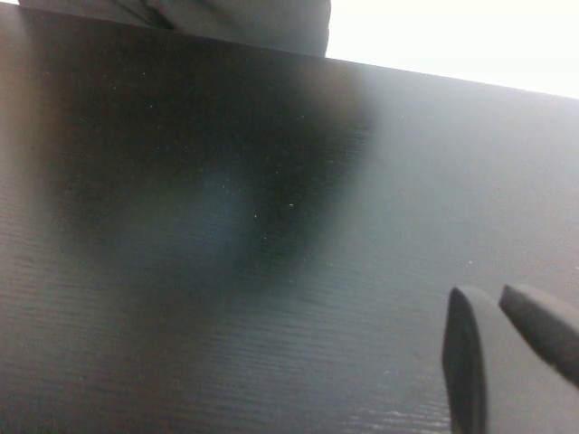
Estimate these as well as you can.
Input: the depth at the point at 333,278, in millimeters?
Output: Maybe 297 millimeters.
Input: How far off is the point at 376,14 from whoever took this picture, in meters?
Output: Roughly 0.590 meters from the viewpoint.
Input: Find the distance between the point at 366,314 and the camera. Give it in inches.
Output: About 11.1 inches.
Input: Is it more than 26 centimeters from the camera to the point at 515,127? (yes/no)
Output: yes
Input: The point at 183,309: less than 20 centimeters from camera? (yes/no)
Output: no
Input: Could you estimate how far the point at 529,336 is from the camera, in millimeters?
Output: About 95 millimeters.
